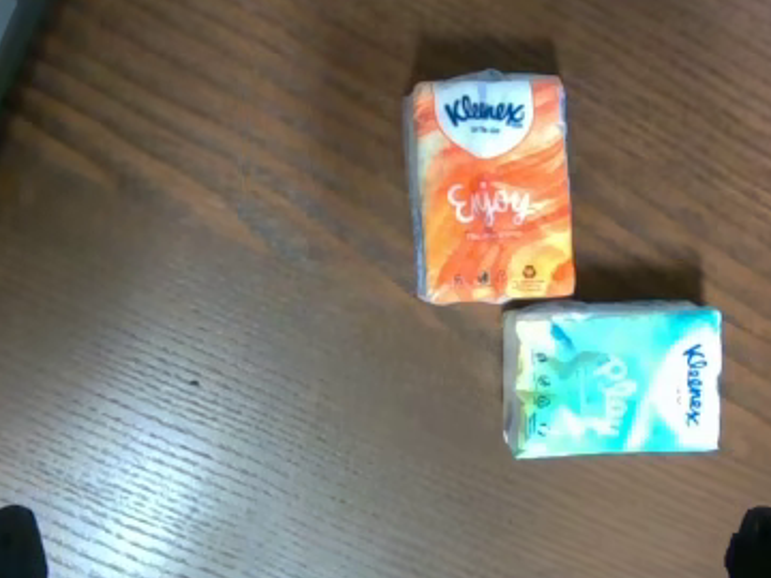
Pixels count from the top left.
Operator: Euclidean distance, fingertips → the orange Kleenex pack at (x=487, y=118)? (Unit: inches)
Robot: Around 6.6 inches
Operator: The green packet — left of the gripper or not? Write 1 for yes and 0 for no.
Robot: 0
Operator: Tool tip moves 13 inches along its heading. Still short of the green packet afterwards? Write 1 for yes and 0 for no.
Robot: 0
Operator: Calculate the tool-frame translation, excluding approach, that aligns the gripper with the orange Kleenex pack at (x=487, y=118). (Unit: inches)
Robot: 1.4 inches to the right; 1.0 inches up
